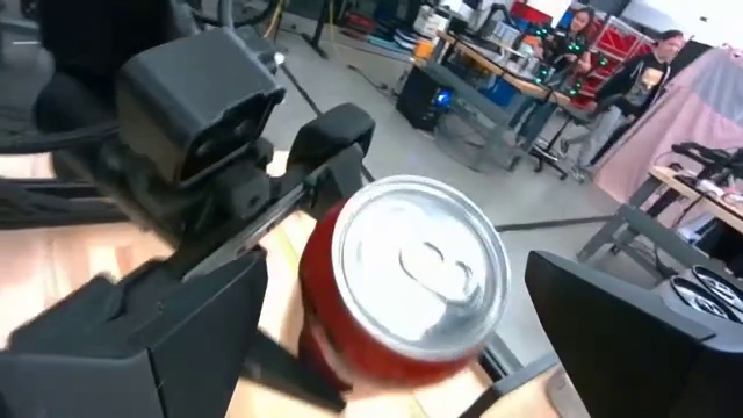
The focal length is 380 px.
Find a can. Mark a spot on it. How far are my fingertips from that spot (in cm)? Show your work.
Where the fingertips would meet: at (406, 269), depth ≈ 10.9 cm
Can: at (406, 273), depth ≈ 10.0 cm
Ahead = object depth - fingertip depth = 10.0 - 10.9 = -0.9 cm
Right of the fingertips ≈ -0.1 cm
Down from the fingertips ≈ -0.1 cm
Total distance = sqrt(ahead^2 + right^2 + down^2) = sqrt((-0.9)^2 + (-0.1)^2 + (-0.1)^2) = 0.9 cm
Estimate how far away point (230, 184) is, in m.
0.16
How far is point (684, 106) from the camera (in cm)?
366.8
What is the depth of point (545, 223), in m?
3.07
